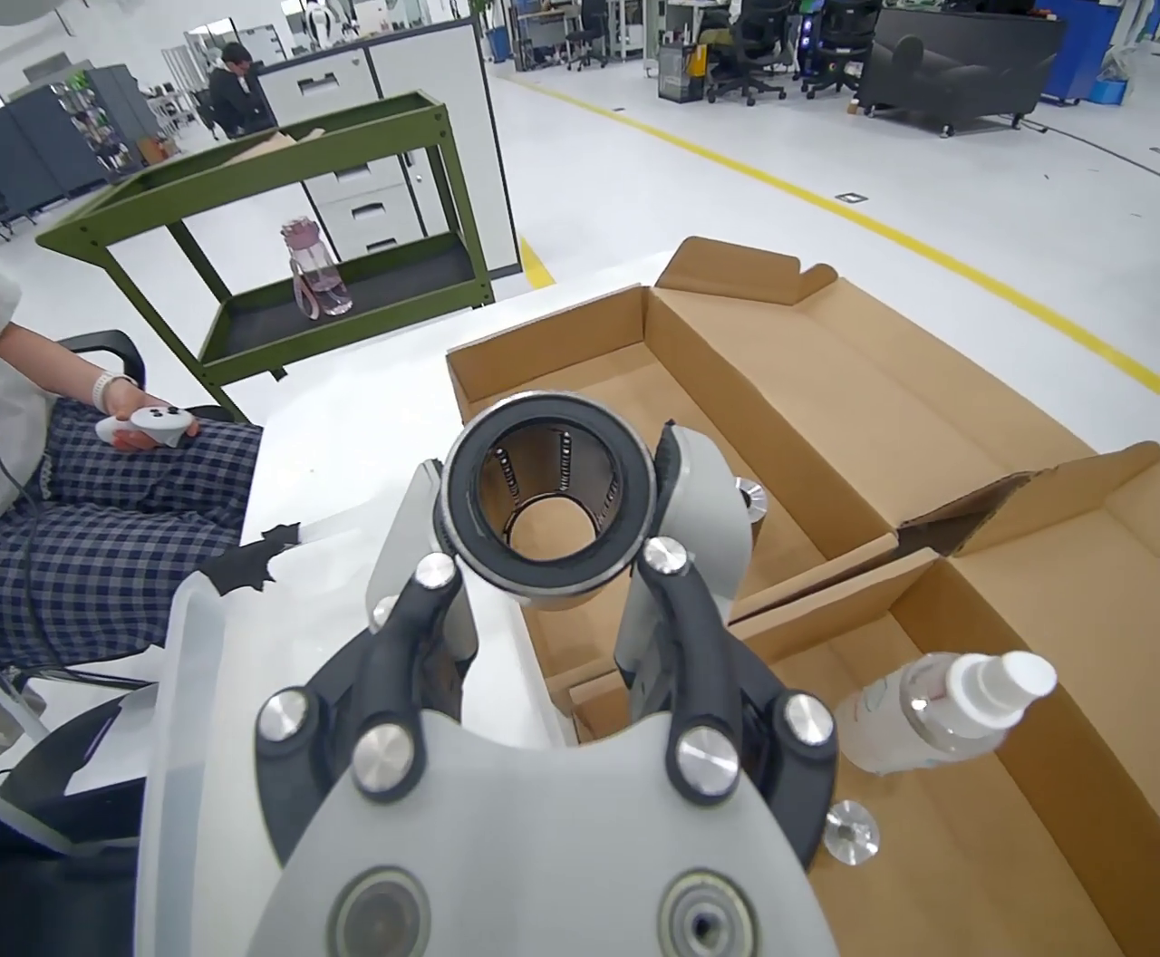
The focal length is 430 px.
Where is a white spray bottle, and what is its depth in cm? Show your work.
Position in the image: (915, 715)
Edge pixels: (936, 652), (959, 762)
Span in the image = √((959 - 936)² + (762 - 652)²) = 112 px
Physical span ≈ 4.2 cm
Depth = focal length · physical span / span in the image = 430 · 4.2 / 112 = 16.1 cm
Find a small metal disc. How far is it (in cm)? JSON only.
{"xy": [852, 831], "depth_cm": 17.4}
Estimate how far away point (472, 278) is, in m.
1.02
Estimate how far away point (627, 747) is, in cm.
6.0
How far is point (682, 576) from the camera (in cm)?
8.6
